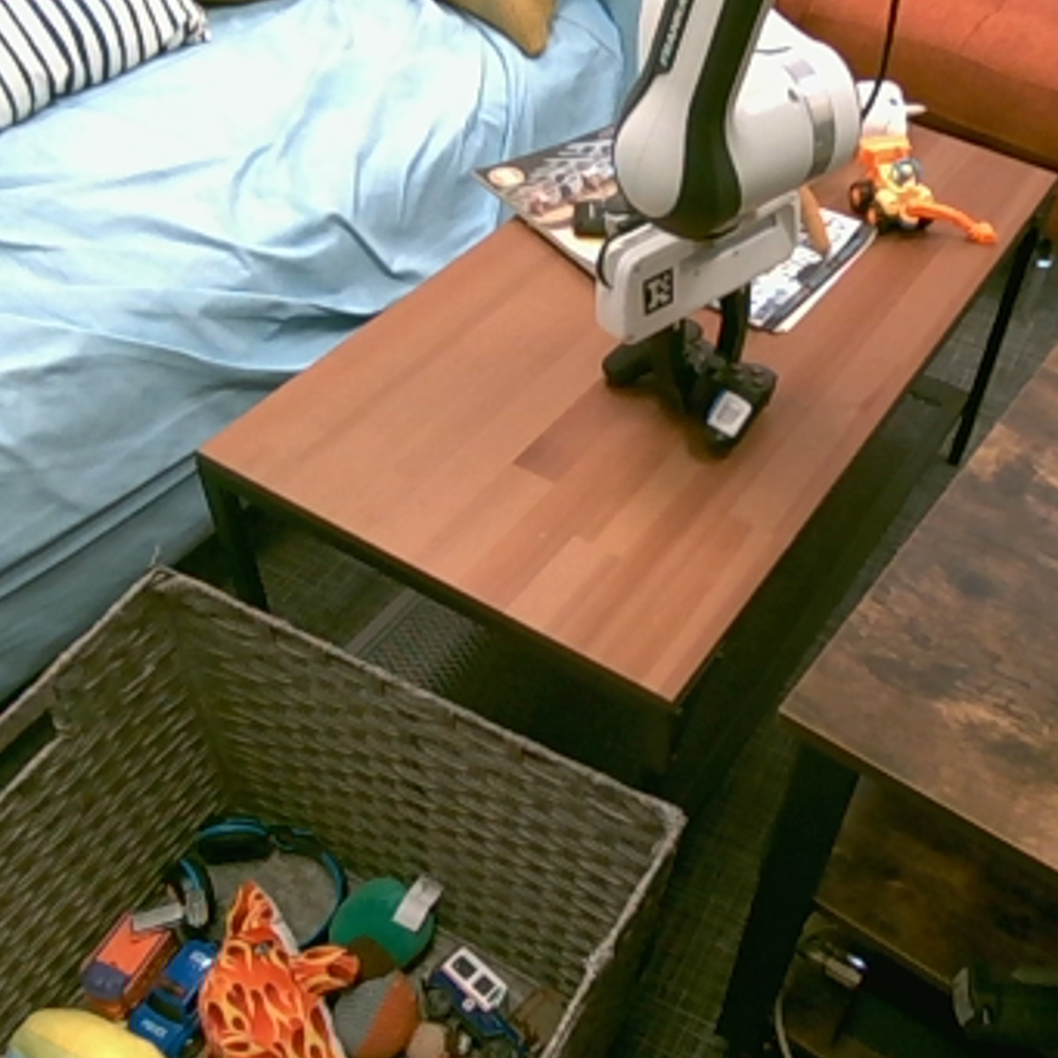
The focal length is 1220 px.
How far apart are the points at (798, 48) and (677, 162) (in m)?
0.13
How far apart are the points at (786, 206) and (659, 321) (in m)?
0.15
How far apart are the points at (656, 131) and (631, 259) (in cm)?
15.5
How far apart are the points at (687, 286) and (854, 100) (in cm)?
20.6
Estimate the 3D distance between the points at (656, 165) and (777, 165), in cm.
7.7
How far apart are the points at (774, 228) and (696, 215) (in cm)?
23.9
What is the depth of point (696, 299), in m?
0.97
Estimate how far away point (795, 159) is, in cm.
78.4
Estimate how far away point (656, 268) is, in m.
0.92
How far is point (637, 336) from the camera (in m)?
0.94
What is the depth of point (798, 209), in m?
0.99
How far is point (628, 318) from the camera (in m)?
0.93
